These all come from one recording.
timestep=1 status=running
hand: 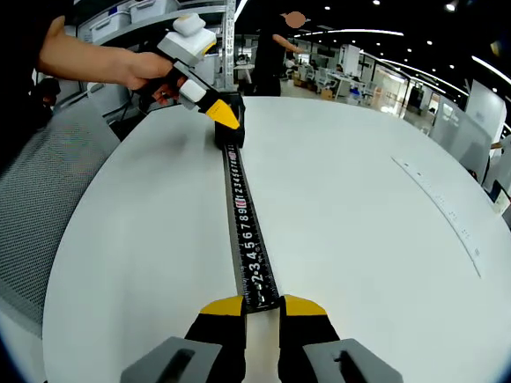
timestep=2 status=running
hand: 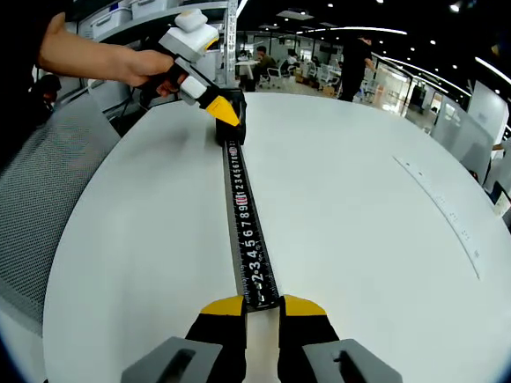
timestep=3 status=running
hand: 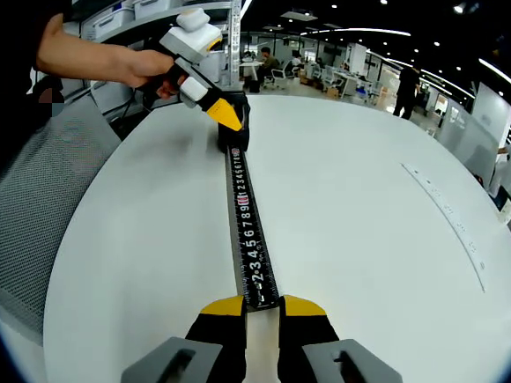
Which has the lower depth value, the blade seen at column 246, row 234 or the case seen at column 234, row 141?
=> blade
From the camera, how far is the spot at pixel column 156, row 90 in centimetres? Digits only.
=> 22.7
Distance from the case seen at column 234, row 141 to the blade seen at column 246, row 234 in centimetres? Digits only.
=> 15.2
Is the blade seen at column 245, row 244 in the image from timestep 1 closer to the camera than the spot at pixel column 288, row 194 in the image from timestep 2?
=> Yes.
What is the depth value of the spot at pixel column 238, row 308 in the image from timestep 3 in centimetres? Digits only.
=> 8.4
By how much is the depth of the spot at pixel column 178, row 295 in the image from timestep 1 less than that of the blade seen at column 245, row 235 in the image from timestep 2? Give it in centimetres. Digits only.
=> 3.1
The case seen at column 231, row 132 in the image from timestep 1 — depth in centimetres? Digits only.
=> 26.6
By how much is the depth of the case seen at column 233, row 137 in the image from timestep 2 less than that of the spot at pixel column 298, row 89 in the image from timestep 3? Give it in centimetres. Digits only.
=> 355.6
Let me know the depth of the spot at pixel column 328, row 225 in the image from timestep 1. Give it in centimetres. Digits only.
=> 17.4
